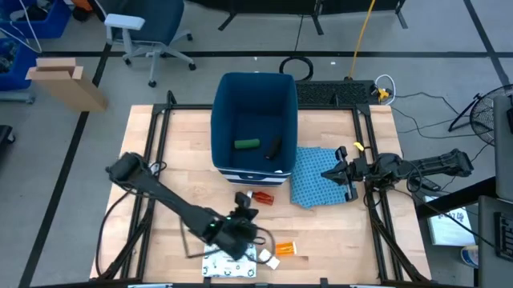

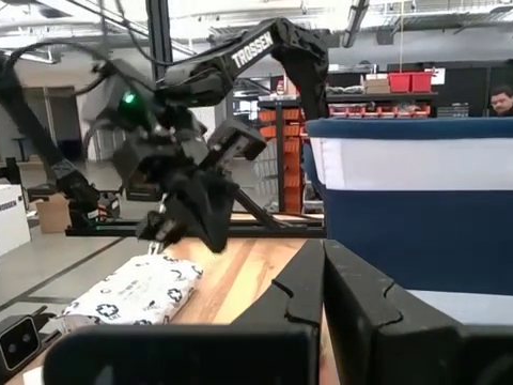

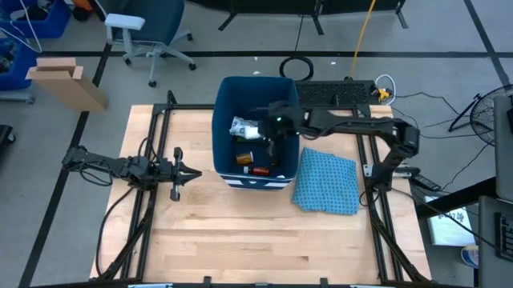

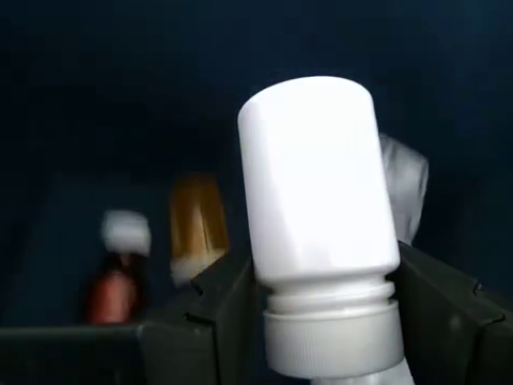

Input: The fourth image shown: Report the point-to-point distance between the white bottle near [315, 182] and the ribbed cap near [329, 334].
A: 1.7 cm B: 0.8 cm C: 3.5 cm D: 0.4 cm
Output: C
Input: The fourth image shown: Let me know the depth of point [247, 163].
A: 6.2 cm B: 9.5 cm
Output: B
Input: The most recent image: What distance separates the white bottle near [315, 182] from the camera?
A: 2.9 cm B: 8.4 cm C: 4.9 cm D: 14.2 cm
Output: B
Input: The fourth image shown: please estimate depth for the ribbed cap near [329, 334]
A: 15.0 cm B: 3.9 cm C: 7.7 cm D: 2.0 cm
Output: C
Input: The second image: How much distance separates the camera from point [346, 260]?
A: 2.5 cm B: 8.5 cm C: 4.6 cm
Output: B
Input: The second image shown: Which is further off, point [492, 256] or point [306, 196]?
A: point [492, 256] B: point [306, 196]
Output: B
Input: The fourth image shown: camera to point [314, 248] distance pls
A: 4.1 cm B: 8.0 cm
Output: B
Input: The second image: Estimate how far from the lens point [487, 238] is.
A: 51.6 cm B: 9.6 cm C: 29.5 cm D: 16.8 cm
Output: D
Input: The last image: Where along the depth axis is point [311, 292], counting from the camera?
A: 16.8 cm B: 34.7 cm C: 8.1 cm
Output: C
